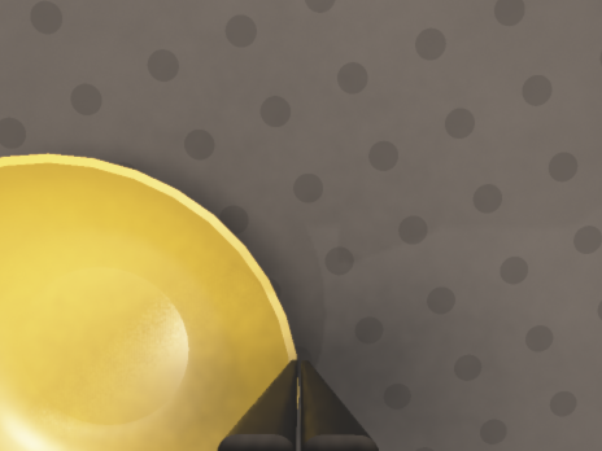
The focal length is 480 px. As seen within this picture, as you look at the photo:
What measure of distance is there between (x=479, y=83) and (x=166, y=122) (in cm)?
13.6

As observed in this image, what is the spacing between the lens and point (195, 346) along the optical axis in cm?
21.8

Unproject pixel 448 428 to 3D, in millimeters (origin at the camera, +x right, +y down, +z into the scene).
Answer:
(71, 98, 230)

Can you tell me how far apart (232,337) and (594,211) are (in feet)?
0.56

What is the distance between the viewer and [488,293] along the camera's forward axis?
21.9 centimetres

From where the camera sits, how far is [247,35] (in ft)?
0.66

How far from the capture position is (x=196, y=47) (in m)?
0.20

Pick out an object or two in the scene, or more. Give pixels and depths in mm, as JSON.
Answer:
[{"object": "bowl", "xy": [72, 316], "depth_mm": 215}]

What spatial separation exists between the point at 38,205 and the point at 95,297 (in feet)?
0.16

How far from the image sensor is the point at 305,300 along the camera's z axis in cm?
21.9

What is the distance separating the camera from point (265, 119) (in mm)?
206

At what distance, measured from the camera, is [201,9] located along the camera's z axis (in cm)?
19.8

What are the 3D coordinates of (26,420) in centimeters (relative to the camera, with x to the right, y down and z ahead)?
(-12.5, 8.9, 22.1)

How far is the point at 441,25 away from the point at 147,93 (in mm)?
129

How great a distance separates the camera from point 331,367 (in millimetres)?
225
